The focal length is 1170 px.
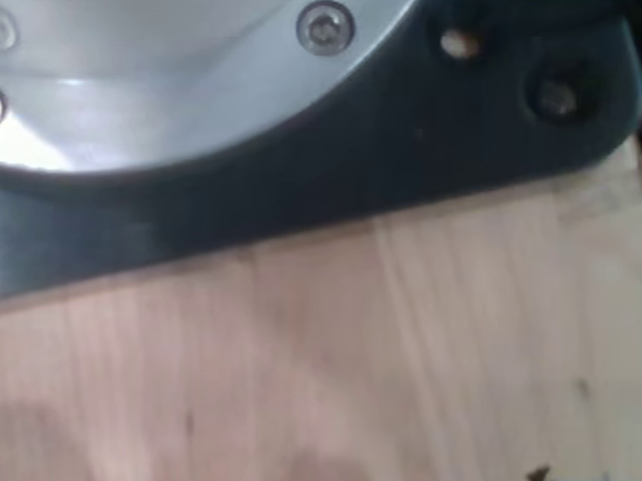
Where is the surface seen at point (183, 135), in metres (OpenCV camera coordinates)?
(-0.020, -0.016, 0.174)

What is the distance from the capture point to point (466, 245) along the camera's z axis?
18.8 cm

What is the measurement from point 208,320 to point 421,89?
5.0 centimetres

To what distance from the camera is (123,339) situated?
0.603 feet

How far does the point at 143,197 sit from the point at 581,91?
0.07m

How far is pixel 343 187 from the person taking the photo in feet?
0.61

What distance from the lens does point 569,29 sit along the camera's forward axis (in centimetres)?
18.9

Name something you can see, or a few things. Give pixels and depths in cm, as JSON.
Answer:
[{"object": "pale wooden desk", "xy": [227, 385], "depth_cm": 18.3}, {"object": "metal flange", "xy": [150, 56], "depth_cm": 17.2}, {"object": "black base plate", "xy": [93, 239], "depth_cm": 18.3}]

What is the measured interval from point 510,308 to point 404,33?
0.05m

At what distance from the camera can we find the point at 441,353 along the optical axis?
18.5cm

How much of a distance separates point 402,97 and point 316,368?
0.147 ft

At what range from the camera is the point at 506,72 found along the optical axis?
0.19 meters

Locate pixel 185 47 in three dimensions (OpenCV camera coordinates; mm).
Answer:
(-20, -29, 173)

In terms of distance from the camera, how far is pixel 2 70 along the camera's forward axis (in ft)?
0.57

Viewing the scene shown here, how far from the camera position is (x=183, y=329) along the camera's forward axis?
184 mm
